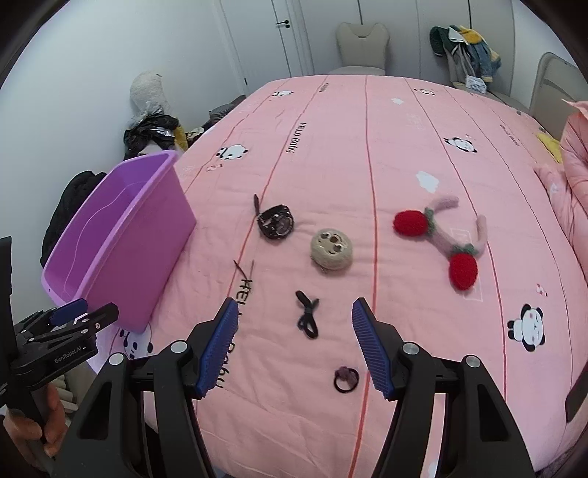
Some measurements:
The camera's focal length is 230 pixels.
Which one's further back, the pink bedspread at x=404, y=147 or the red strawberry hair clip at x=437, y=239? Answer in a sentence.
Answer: Of the two, the pink bedspread at x=404, y=147 and the red strawberry hair clip at x=437, y=239, the farther is the pink bedspread.
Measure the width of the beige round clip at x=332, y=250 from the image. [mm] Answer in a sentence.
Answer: The width across the beige round clip at x=332, y=250 works out to 70 millimetres.
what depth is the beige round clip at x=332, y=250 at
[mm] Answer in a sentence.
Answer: From where the picture was taken, the beige round clip at x=332, y=250 is about 360 millimetres away.
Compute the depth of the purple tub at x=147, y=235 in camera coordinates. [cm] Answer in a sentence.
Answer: Along the camera's viewing axis, the purple tub at x=147, y=235 is 33.8 centimetres out.
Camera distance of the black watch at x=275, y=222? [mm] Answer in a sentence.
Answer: The distance between the lens and the black watch at x=275, y=222 is 410 millimetres.
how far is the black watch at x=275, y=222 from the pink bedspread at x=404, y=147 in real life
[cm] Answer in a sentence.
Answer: The straight-line distance between the pink bedspread at x=404, y=147 and the black watch at x=275, y=222 is 45.2 centimetres.
